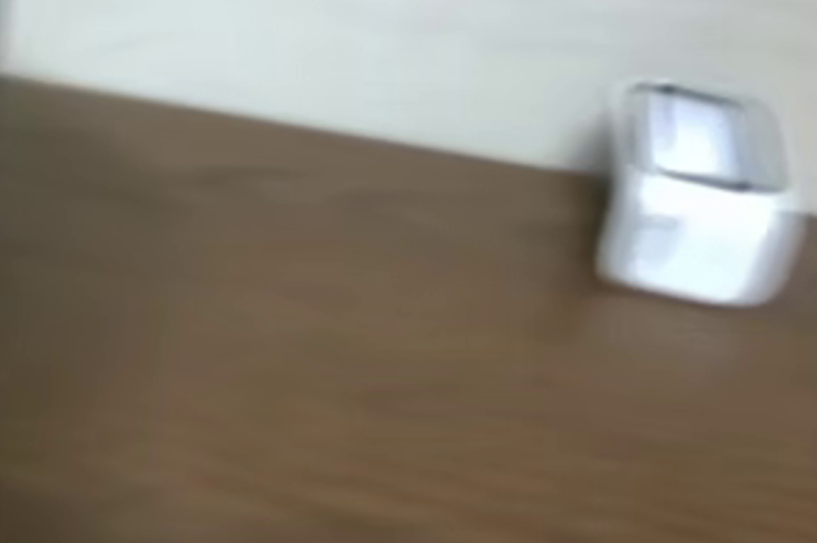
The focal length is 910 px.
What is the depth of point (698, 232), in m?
0.491
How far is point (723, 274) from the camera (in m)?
0.502
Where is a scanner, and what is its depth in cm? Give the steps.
Location: (698, 193)
Edges: (607, 187), (799, 199)
Size in the image = √((799 - 607)² + (199 - 187)²) = 192 px
Physical size ≈ 10.4 cm
Depth = focal length × physical size / size in the image = 910 × 10.4 / 192 = 49.3 cm
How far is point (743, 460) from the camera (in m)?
0.401
